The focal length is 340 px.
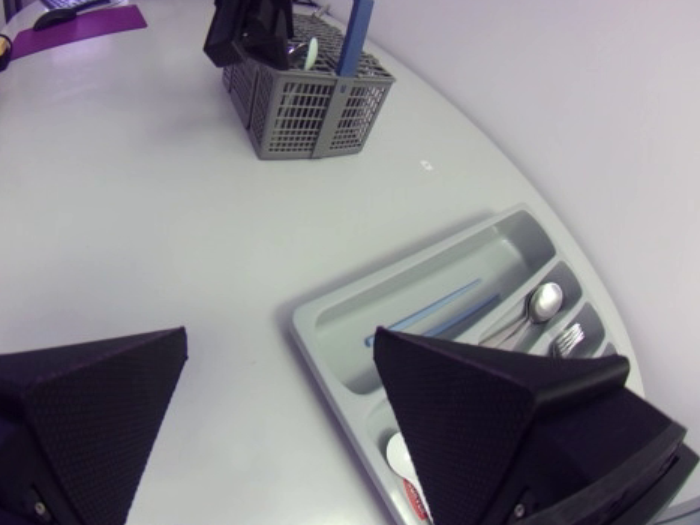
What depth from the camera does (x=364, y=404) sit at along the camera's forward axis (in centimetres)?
22.5

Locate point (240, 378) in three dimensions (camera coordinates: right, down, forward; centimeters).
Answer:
(-7.9, 8.9, 23.7)

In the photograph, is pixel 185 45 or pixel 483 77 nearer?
pixel 185 45

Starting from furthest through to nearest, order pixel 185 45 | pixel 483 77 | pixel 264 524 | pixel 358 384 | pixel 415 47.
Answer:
pixel 415 47 → pixel 483 77 → pixel 185 45 → pixel 358 384 → pixel 264 524

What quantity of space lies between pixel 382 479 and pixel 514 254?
0.349 metres

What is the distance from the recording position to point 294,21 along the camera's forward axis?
0.385m

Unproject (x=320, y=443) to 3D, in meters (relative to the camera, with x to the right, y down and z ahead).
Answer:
(-0.017, 0.136, 0.231)

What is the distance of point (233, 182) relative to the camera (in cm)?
33.9

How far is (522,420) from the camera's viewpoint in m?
0.050

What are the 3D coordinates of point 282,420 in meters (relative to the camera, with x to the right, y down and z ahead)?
(-0.046, 0.118, 0.231)

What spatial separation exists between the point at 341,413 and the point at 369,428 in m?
0.043

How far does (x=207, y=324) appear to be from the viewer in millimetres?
250

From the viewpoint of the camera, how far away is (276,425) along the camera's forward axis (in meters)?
0.227

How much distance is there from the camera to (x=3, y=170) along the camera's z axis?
0.232m

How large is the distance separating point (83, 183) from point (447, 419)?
0.378 metres

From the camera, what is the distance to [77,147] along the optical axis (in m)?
0.289

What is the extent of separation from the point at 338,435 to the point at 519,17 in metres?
0.735

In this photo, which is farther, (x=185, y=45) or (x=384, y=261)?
(x=185, y=45)

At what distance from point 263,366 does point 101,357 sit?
0.203 m

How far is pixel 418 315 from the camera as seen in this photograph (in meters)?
0.322

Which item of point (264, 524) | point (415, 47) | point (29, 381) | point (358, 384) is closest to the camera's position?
point (29, 381)

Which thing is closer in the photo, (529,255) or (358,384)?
(358,384)

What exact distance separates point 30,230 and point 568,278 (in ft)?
2.031
